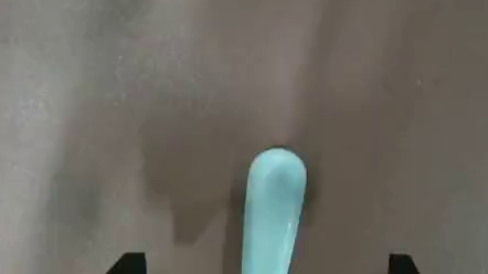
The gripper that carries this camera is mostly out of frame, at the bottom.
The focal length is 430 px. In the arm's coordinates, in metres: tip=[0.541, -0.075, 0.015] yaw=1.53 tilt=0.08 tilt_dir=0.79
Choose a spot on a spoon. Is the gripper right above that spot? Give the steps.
Spoon: at (269, 233)
Going straight down, the gripper lands at: (269, 247)
Offset right in the picture ≈ 0.001 m
Offset up in the picture ≈ 0.006 m
Picture right, in the arm's axes = (cos(yaw), sin(yaw)) = (cos(1.53), sin(1.53)) = (0.041, 0.999)
Picture up, in the arm's axes = (-sin(yaw), cos(yaw)) = (-0.999, 0.041)
Move = offset right × picture right + offset up × picture up = 0.001 × (0.041, 0.999) + 0.006 × (-0.999, 0.041) = (-0.006, 0.001) m
New position = tip + move = (0.541, -0.075) + (-0.006, 0.001) = (0.535, -0.074) m
Length of the move = √((-0.006)² + 0.001²) = 0.006 m
Lined up (within 0.02 m)? 0.006 < 0.02, so yes
